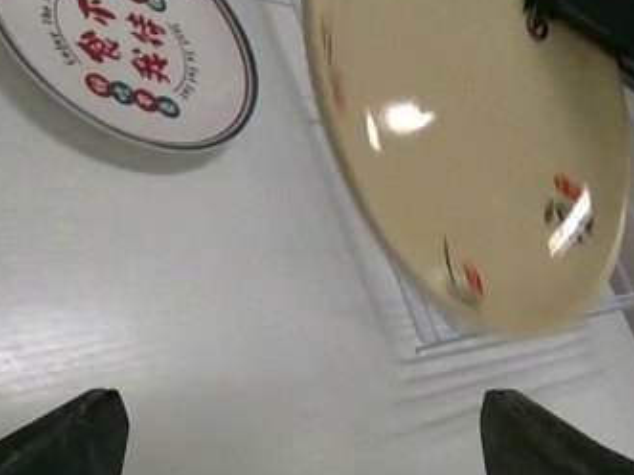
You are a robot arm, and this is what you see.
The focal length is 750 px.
**Question:** More than 20 cm between the camera and the spot at pixel (627, 85)?
**Answer:** Yes.

**Question:** The spot at pixel (330, 443) or the spot at pixel (236, 148): which one is nearer the camera?
**Answer:** spot at pixel (330, 443)

**Question:** Can you tell how far the spot at pixel (278, 332) is from the camera (cm)? Just the number.
**Answer:** 43.6

